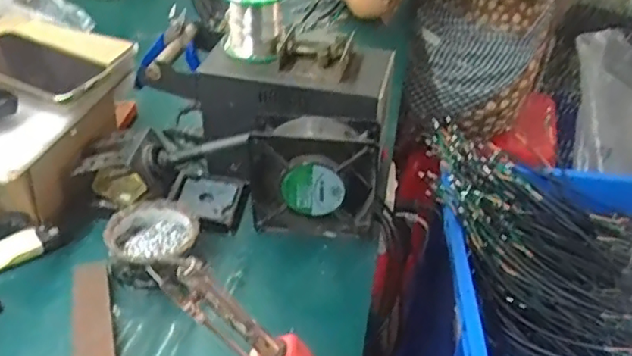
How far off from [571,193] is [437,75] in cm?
33.0

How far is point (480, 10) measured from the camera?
1028 millimetres

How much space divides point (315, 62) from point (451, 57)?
0.547 meters

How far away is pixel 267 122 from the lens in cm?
55.8

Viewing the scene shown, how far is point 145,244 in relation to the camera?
0.550m

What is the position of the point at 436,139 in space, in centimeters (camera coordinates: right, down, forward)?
(17.6, -5.6, 87.5)

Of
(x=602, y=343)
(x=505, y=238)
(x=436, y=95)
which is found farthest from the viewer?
(x=436, y=95)

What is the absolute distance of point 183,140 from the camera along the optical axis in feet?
2.231

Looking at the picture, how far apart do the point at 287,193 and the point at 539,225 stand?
0.414 m

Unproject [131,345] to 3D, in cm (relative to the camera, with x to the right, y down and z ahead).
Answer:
(-15.2, 13.8, 49.3)

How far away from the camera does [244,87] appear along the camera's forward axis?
0.586 meters

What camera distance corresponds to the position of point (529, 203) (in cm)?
83.7

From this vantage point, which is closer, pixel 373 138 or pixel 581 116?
pixel 373 138

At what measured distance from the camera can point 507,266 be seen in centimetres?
79.9

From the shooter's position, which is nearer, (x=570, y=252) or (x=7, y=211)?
(x=7, y=211)

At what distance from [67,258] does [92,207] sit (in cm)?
7.1

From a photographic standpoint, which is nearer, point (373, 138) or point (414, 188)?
point (373, 138)

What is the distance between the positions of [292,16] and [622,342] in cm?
73.0

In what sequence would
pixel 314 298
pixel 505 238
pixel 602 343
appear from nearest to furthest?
1. pixel 314 298
2. pixel 602 343
3. pixel 505 238

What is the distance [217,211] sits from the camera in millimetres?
606

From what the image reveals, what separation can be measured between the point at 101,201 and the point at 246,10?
247mm

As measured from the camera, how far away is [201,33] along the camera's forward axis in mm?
663

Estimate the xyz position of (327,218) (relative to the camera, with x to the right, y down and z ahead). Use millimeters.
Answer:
(12, 40, 585)
